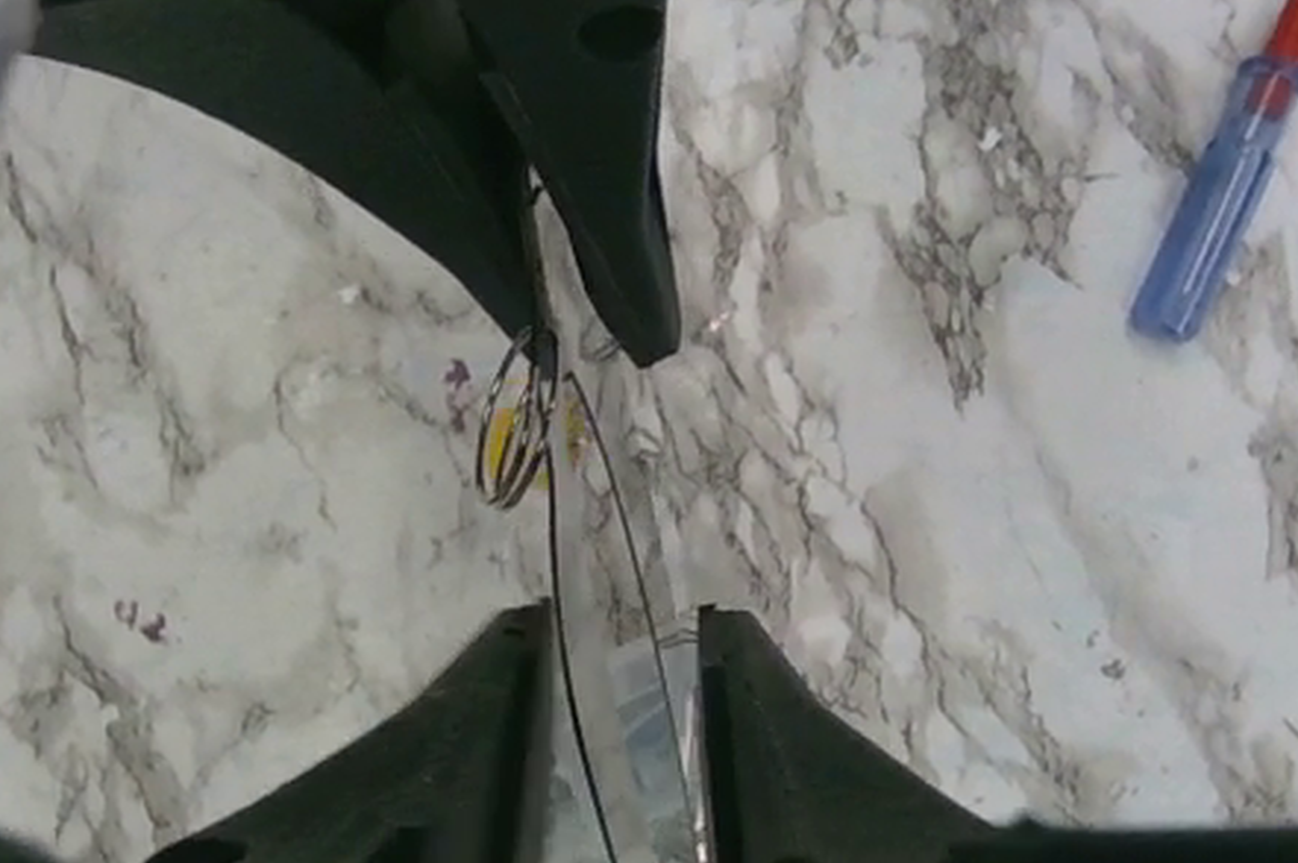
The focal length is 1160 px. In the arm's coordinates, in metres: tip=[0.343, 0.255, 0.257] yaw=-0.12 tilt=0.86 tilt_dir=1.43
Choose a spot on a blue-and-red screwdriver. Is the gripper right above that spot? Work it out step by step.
Blue-and-red screwdriver: at (1199, 245)
Where the gripper would land: (651, 538)
Error right in the picture ≈ 0.181 m
Error up in the picture ≈ 0.093 m
Picture right, in the arm's axes = (cos(yaw), sin(yaw)) = (cos(-0.12), sin(-0.12)) = (0.993, -0.120)
Picture up, in the arm's axes = (-sin(yaw), cos(yaw)) = (0.120, 0.993)
Move = error right · picture right + error up · picture up = 0.181 · (0.993, -0.120) + 0.093 · (0.120, 0.993) = (0.191, 0.071) m
Goal = tip + move = (0.343, 0.255) + (0.191, 0.071) = (0.534, 0.326) m
Length of the move = √(0.191² + 0.071²) = 0.204 m
Lined up (within 0.02 m)? 0.204 ≥ 0.02, so no
